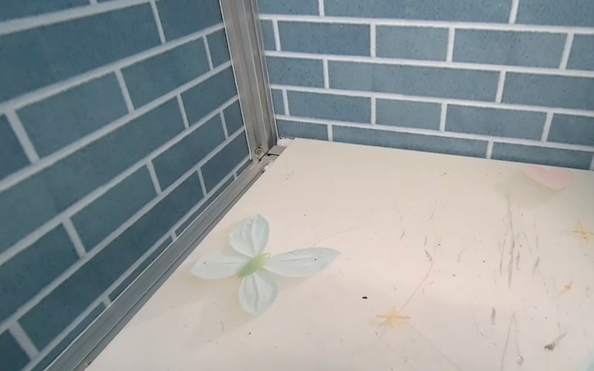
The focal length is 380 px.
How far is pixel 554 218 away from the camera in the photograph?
319 mm

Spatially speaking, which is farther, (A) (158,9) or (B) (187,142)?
(B) (187,142)

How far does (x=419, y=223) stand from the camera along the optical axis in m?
0.343

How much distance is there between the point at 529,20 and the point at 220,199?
0.376m

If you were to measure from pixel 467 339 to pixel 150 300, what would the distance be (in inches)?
9.40

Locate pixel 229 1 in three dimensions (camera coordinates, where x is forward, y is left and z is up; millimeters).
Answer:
(472, 73, 198)

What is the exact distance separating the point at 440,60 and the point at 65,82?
356 millimetres

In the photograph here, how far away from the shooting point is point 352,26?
45.6 cm

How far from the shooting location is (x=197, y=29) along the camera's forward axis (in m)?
0.444

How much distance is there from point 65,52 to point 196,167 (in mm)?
169

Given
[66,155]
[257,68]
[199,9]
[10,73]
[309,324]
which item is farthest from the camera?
[257,68]

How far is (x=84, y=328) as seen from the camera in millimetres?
368

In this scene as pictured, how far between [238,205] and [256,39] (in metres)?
0.215

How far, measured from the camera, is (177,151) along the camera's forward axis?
440 mm

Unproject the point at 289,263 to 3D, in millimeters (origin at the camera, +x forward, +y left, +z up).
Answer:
(329, 4, -63)

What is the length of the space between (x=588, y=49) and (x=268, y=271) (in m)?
0.388

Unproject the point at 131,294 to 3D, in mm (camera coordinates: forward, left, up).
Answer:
(375, 141, -92)

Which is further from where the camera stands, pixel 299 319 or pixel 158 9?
pixel 158 9

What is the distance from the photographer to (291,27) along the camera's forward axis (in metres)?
0.492

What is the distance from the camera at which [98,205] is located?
14.38 inches

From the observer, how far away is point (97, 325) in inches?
14.13

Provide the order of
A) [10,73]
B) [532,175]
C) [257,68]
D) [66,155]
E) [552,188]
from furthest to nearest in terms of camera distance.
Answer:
1. [257,68]
2. [532,175]
3. [552,188]
4. [66,155]
5. [10,73]
